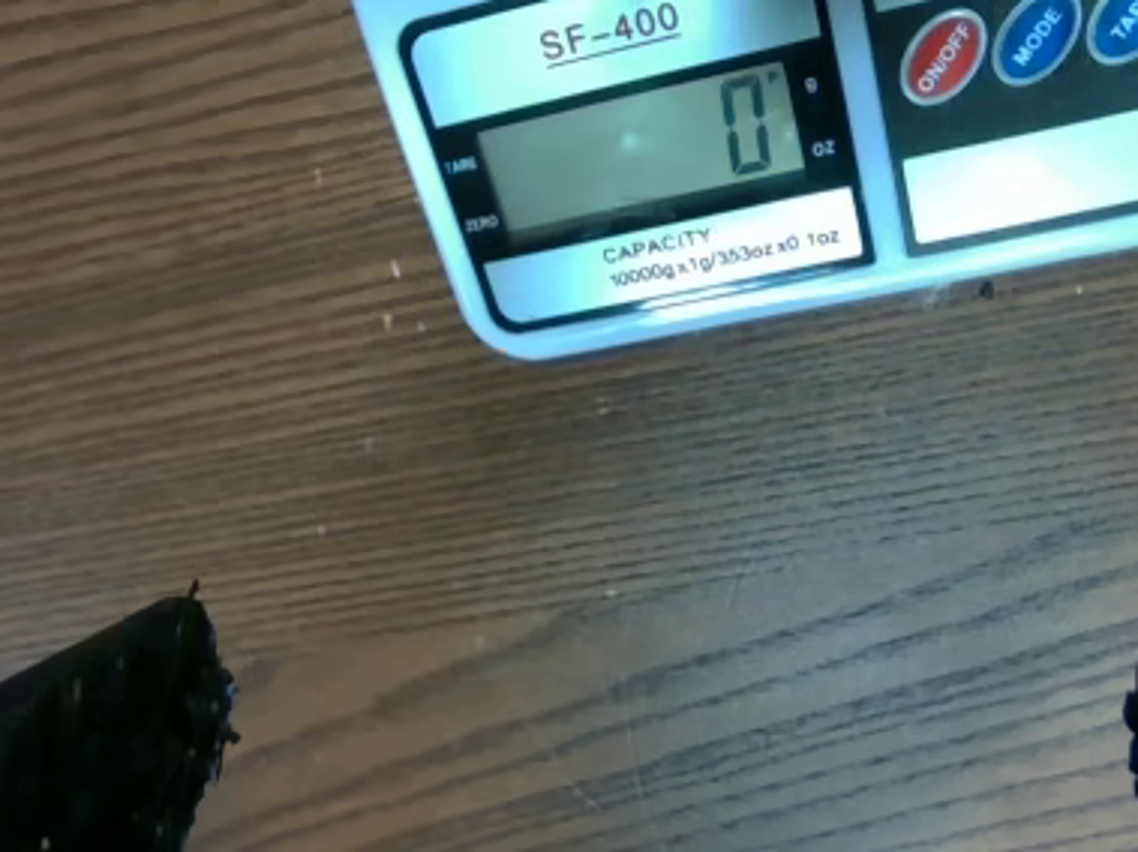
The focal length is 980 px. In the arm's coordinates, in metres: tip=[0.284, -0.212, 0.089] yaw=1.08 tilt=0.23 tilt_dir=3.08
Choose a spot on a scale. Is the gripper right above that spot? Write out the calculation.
Scale: at (911, 31)
Spot straight below the gripper: (748, 365)
Gap right in the picture ≈ 0.025 m
Gap up in the picture ≈ 0.061 m
Picture right, in the arm's axes = (cos(yaw), sin(yaw)) = (cos(1.08), sin(1.08)) = (0.471, 0.882)
Picture up, in the arm's axes = (-sin(yaw), cos(yaw)) = (-0.882, 0.471)
Move = gap right × picture right + gap up × picture up = 0.025 × (0.471, 0.882) + 0.061 × (-0.882, 0.471) = (-0.042, 0.051) m
Target = tip + move = (0.284, -0.212) + (-0.042, 0.051) = (0.242, -0.161) m
Distance to move = √((-0.042)² + 0.051²) = 0.066 m
Lined up (within 0.02 m)? 0.066 ≥ 0.02, so no
